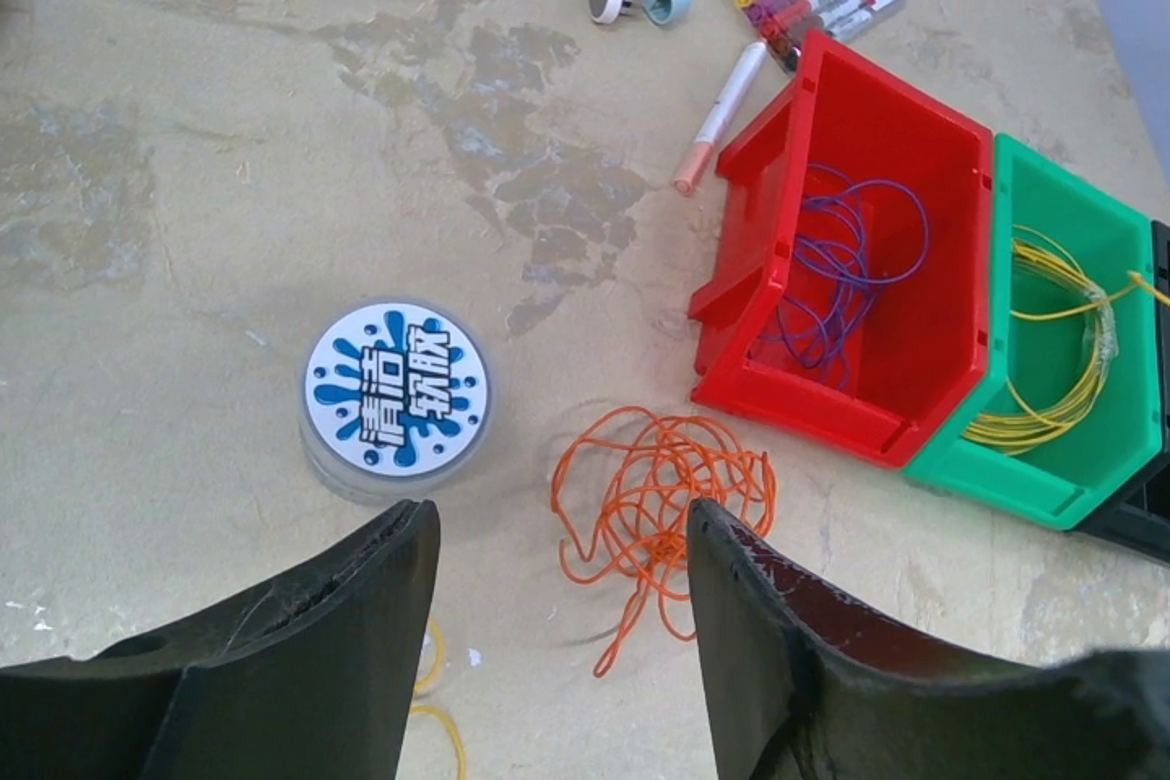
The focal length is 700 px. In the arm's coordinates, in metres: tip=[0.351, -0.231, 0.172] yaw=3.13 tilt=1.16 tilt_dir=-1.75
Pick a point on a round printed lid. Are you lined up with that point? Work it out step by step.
Round printed lid: at (397, 381)
Going straight down, the gripper lands at: (439, 560)
Error right in the image ≈ -0.030 m
Error up in the image ≈ 0.053 m
Image right, in the arm's axes = (cos(yaw), sin(yaw)) = (cos(3.13), sin(3.13)) = (-1.000, 0.012)
Image up, in the arm's axes = (-sin(yaw), cos(yaw)) = (-0.012, -1.000)
Move = error right · image right + error up · image up = -0.030 · (-1.000, 0.012) + 0.053 · (-0.012, -1.000) = (0.029, -0.053) m
Target = tip + move = (0.351, -0.231) + (0.029, -0.053) = (0.380, -0.284) m
Length of the move = √(0.029² + (-0.053)²) = 0.060 m
Lined up (within 0.02 m)? 0.060 ≥ 0.02, so no
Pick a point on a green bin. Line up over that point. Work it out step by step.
Green bin: at (1048, 483)
Going straight down, the gripper lands at: (439, 560)
Error right in the image ≈ 0.304 m
Error up in the image ≈ 0.046 m
Image right, in the arm's axes = (cos(yaw), sin(yaw)) = (cos(3.13), sin(3.13)) = (-1.000, 0.012)
Image up, in the arm's axes = (-sin(yaw), cos(yaw)) = (-0.012, -1.000)
Move = error right · image right + error up · image up = 0.304 · (-1.000, 0.012) + 0.046 · (-0.012, -1.000) = (-0.305, -0.042) m
Target = tip + move = (0.351, -0.231) + (-0.305, -0.042) = (0.046, -0.273) m
Length of the move = √((-0.305)² + (-0.042)²) = 0.308 m
Lined up already (within 0.02 m)? 0.308 ≥ 0.02, so no
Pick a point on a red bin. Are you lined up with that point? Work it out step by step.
Red bin: at (852, 122)
Going straight down, the gripper lands at: (439, 560)
Error right in the image ≈ 0.187 m
Error up in the image ≈ 0.225 m
Image right, in the arm's axes = (cos(yaw), sin(yaw)) = (cos(3.13), sin(3.13)) = (-1.000, 0.012)
Image up, in the arm's axes = (-sin(yaw), cos(yaw)) = (-0.012, -1.000)
Move = error right · image right + error up · image up = 0.187 · (-1.000, 0.012) + 0.225 · (-0.012, -1.000) = (-0.190, -0.223) m
Target = tip + move = (0.351, -0.231) + (-0.190, -0.223) = (0.161, -0.454) m
Length of the move = √((-0.190)² + (-0.223)²) = 0.293 m
Lined up (within 0.02 m)? 0.293 ≥ 0.02, so no
